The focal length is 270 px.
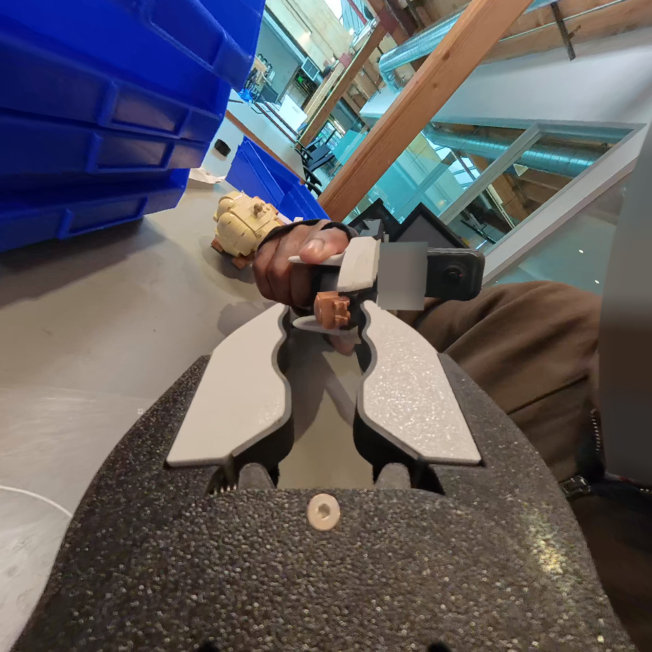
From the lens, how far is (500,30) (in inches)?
49.62

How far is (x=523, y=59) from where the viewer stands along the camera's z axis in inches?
123.80

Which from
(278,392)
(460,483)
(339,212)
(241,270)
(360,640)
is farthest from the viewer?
(339,212)

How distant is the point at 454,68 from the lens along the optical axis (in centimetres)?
132.5

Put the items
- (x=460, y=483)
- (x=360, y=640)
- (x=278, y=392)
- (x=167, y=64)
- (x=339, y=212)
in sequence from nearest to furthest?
(x=360, y=640), (x=460, y=483), (x=278, y=392), (x=167, y=64), (x=339, y=212)

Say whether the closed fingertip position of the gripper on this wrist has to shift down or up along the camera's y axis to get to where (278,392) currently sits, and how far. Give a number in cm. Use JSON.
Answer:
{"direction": "down", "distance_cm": 2.9}

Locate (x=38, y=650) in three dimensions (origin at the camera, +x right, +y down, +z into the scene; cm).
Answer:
(-4.1, 4.6, 3.9)

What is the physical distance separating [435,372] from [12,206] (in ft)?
0.698

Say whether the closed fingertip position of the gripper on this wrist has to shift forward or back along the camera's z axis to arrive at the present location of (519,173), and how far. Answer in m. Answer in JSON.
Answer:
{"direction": "forward", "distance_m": 3.631}

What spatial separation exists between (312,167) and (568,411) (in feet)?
13.841

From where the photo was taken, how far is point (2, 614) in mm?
94

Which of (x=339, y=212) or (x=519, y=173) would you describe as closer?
(x=339, y=212)

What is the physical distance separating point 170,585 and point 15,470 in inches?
5.27

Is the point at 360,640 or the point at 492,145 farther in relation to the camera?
the point at 492,145

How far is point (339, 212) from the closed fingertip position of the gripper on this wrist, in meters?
1.702

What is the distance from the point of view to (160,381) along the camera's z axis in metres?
0.186

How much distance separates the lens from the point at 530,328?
1.040 feet

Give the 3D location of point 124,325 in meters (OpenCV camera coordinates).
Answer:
(-0.144, 0.000, 0.195)

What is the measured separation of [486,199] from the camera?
4.405 metres

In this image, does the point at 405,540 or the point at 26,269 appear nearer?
the point at 405,540

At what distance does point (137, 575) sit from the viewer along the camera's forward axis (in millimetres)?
43

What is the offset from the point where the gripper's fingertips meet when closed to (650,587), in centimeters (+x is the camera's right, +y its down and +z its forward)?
(20.7, 17.6, 3.0)

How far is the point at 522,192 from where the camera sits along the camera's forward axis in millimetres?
4192

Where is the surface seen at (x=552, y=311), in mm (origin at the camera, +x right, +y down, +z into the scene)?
(262, -16, 316)

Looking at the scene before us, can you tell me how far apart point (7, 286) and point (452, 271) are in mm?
309

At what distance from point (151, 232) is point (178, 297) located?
91 millimetres

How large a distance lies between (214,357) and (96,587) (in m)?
0.057
